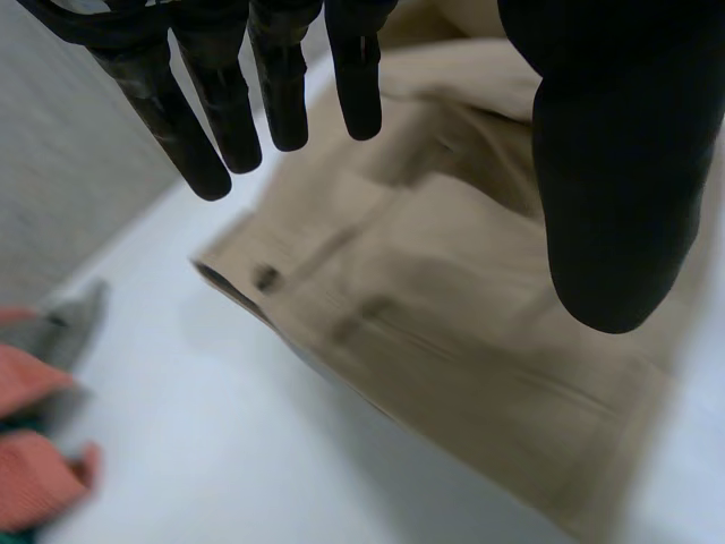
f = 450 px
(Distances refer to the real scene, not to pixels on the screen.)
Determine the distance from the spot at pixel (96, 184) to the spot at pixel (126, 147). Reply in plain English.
Looks like 7cm.
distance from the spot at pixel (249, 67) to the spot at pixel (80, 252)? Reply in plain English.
About 39cm.
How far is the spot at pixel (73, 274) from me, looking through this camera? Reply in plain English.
It's roughly 65cm from the lens.
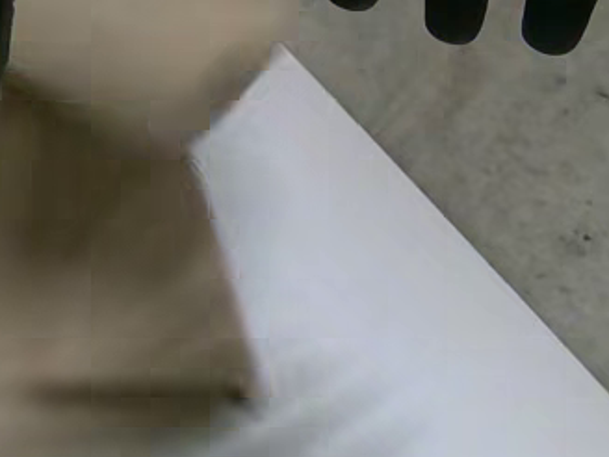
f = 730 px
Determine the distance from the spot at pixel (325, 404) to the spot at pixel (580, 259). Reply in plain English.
Looks like 30cm.
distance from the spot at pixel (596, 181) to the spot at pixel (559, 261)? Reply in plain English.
About 7cm.
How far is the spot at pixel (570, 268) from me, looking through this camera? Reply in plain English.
It's roughly 62cm from the lens.
